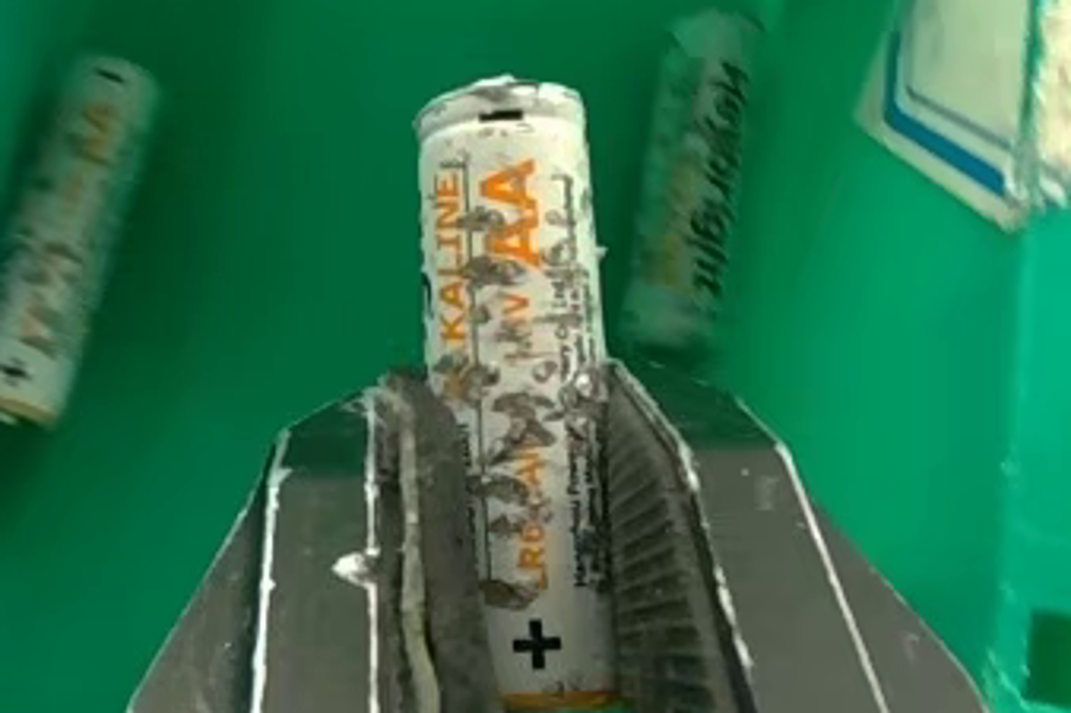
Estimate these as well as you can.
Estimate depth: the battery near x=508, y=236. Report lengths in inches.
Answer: 3.8 in
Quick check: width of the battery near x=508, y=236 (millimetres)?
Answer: 12 mm
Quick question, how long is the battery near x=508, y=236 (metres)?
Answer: 0.049 m
